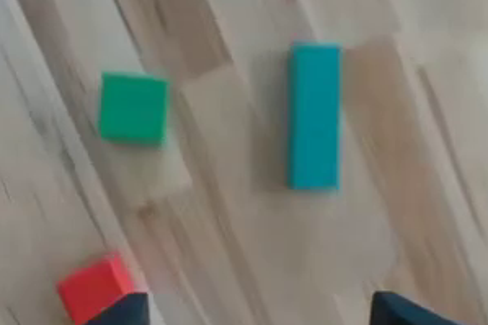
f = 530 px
Sorting by position in the frame with the lowest in the image listed first, which of the red block at pixel (98, 284) or the small green block at pixel (134, 93) comes first?
a. the red block
b. the small green block
a

If this photo were printed as a transparency, would the red block at pixel (98, 284) appear on the right or left when viewed face-up?
a. right
b. left
b

In photo terms, if a rope tied to the small green block at pixel (134, 93) is pulled rightwards, does the small green block at pixel (134, 93) move away from the centre or toward the centre?
a. toward the centre
b. away from the centre
a

A graduated filter darkens the photo progressively toward its top edge. Which of the small green block at pixel (134, 93) or the red block at pixel (98, 284) gets darkened more?
a. the red block
b. the small green block
b

